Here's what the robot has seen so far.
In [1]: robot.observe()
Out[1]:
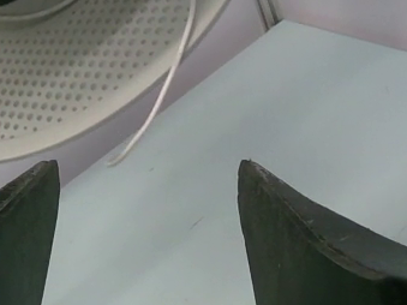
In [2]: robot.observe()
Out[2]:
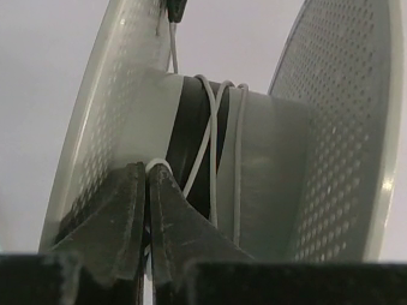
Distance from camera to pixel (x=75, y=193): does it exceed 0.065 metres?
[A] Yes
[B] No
A
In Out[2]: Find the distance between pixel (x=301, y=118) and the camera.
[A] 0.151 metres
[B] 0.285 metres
A
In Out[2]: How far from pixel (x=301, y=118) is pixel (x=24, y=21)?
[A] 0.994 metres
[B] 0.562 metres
B
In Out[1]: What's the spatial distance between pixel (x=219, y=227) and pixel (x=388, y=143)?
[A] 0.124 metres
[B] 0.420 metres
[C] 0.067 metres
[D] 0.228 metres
D
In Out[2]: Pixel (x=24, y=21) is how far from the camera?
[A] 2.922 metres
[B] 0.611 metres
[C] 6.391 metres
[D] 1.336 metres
B
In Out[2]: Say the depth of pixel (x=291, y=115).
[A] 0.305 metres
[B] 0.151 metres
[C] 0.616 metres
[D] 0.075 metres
B
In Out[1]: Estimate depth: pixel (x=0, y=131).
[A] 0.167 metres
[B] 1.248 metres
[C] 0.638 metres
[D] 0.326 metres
A
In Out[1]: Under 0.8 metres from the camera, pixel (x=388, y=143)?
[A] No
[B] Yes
B
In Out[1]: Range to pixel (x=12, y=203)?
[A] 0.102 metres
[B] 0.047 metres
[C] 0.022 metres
A
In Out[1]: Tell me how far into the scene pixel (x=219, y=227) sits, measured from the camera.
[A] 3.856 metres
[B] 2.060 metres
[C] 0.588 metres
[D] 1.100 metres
C
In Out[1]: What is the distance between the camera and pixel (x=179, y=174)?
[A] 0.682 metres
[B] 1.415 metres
A
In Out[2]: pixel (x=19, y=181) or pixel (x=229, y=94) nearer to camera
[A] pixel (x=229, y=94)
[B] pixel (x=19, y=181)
A
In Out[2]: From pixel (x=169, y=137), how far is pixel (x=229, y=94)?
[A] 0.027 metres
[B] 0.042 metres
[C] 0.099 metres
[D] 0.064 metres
A
